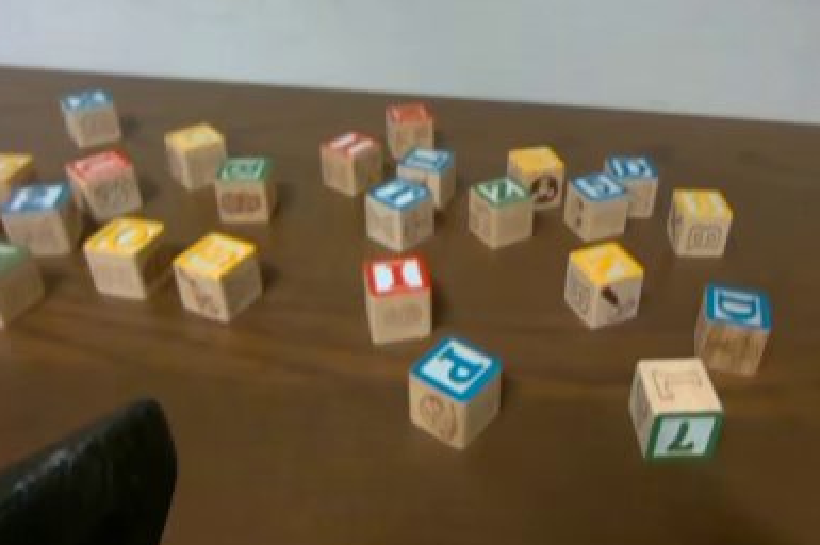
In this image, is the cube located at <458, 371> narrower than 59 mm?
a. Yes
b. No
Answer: a. Yes
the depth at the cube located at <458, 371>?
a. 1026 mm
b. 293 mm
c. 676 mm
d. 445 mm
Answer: b. 293 mm
